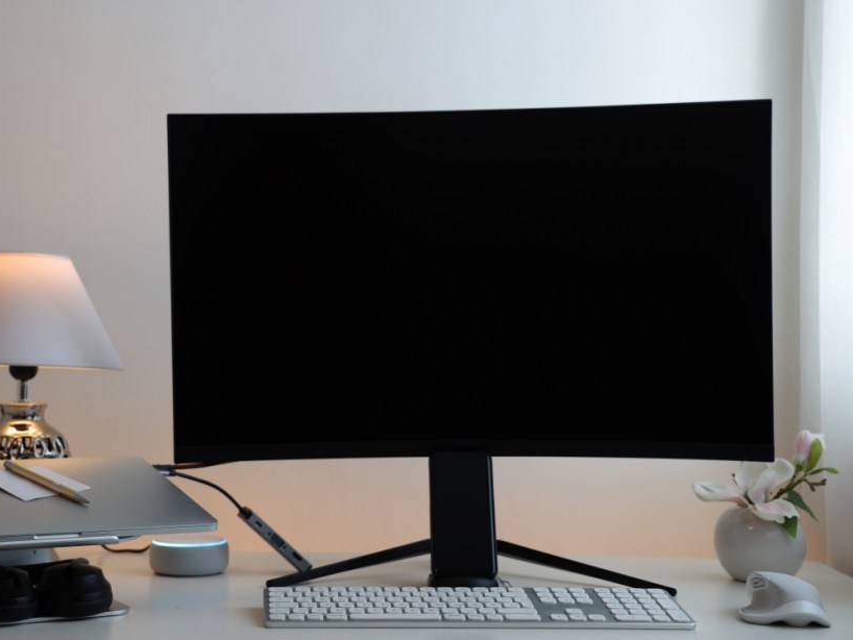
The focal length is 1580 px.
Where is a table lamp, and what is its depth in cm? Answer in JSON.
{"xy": [23, 341], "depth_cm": 192.0}
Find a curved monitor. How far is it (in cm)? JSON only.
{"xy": [476, 284], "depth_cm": 174.0}
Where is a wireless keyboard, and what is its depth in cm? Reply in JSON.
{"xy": [476, 608], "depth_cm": 156.2}
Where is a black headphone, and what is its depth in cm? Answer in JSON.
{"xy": [27, 590], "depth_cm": 156.2}
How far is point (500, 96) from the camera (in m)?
2.25
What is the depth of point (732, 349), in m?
1.71
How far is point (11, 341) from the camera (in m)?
1.92
